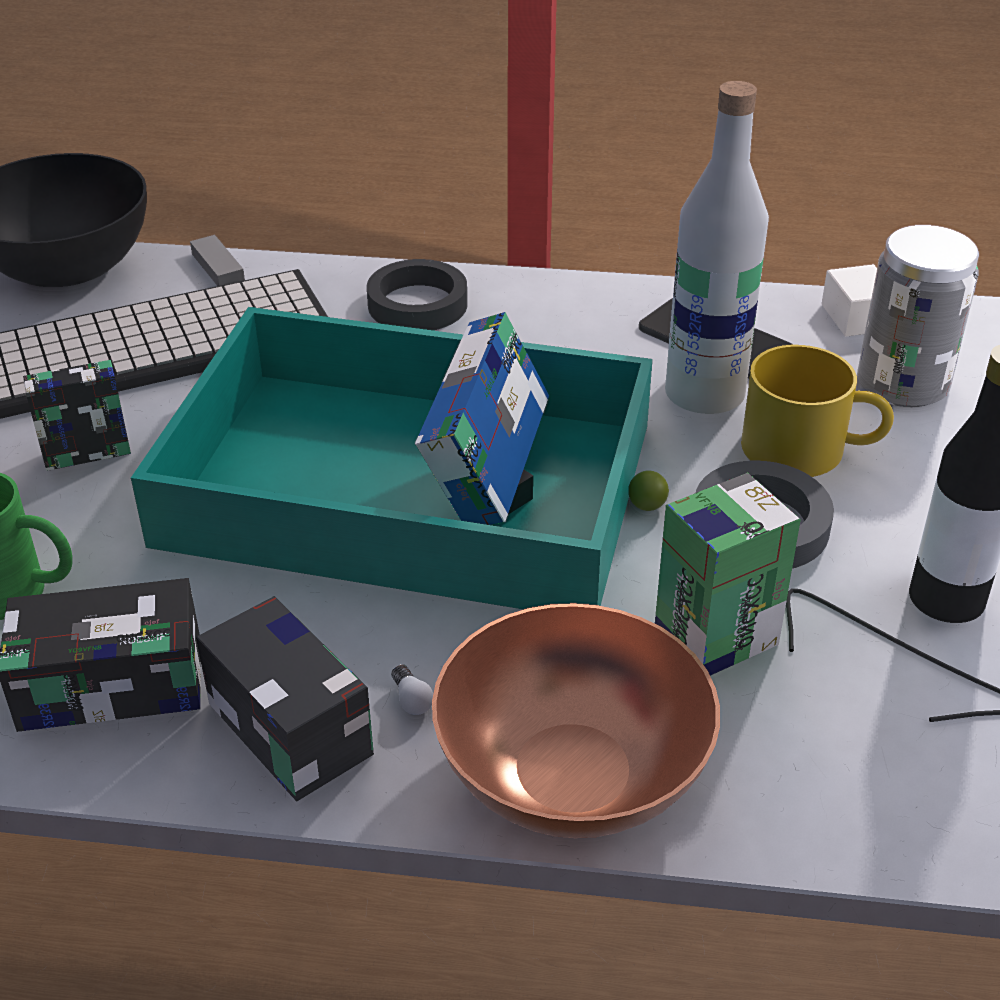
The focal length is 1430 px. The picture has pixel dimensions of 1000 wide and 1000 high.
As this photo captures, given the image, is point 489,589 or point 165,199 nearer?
point 489,589

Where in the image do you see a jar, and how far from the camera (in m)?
[918, 315], 1.268 m

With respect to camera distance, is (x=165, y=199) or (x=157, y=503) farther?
(x=165, y=199)

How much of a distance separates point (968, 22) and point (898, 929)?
9.291 ft

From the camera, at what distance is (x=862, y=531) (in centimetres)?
120.2

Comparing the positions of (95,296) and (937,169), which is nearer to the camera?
(95,296)

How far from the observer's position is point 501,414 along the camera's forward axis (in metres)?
1.183

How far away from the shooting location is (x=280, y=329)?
133.1 cm

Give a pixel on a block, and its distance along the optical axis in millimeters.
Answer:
(217,260), 1514 millimeters

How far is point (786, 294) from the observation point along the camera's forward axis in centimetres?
148.9

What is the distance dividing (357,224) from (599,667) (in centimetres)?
204.9

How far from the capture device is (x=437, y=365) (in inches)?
51.79

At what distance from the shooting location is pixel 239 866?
1.734 m

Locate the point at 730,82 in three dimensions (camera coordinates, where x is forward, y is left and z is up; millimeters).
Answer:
(1175, -189, 343)

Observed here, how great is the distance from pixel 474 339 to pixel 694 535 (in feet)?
1.003

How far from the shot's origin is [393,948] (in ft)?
5.402

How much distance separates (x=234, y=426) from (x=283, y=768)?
0.429 metres

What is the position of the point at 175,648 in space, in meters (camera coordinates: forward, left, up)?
(1.010, 0.229, -0.105)

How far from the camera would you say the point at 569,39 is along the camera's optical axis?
3674 mm
